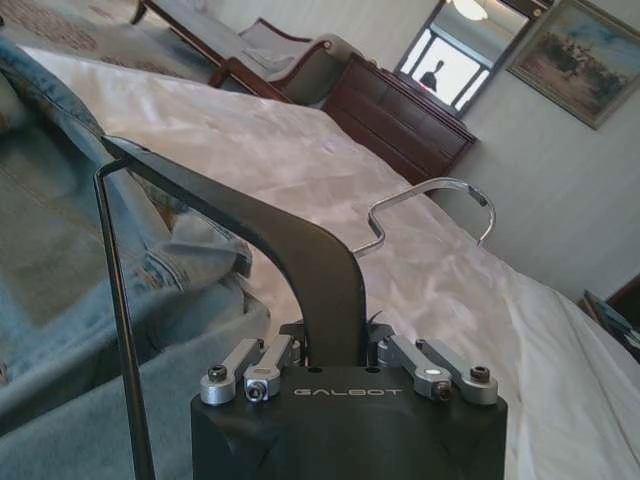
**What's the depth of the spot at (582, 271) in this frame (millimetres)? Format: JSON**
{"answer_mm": 3094}

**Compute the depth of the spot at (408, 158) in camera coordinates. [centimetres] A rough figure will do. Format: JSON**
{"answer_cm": 302}

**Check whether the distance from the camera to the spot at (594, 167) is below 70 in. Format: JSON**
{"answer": false}

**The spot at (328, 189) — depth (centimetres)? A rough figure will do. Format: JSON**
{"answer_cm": 100}

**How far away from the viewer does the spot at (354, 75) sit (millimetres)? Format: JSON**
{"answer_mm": 3053}

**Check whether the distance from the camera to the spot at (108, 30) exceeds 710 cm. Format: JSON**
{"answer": false}

